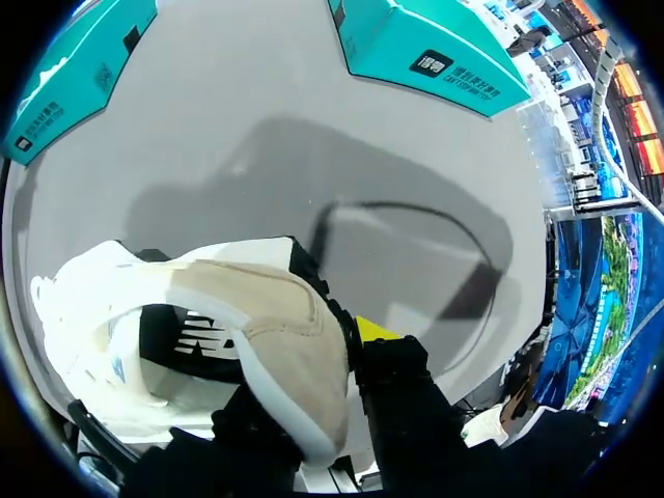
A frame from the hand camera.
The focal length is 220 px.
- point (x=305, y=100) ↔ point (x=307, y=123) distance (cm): 4
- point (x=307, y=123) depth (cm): 24
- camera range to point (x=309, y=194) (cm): 24
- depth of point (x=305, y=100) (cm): 24
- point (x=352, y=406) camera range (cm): 24
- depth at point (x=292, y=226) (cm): 23
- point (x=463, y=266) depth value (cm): 31
